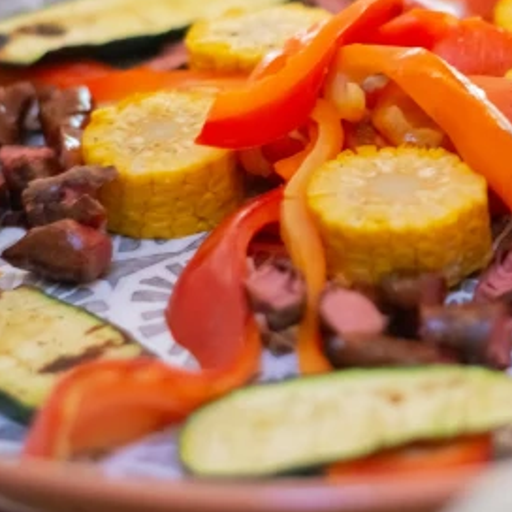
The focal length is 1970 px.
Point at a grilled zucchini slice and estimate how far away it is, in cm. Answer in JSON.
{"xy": [360, 418], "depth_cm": 46.5}
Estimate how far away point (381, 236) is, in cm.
52.1
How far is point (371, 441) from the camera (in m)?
0.458
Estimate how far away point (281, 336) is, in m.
0.514
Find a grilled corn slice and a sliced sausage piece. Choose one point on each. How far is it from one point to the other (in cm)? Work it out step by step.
Grilled corn slice: pixel (400, 215), depth ~ 52.4 cm
Sliced sausage piece: pixel (384, 352), depth ~ 49.3 cm
Gap in the image plane ~ 3.4 cm
Depth gap = 52.4 - 49.3 = 3.1 cm
Distance = sqrt(gap in the image plane**2 + depth gap**2) = sqrt(3.4**2 + 3.1**2) = 4.6 cm
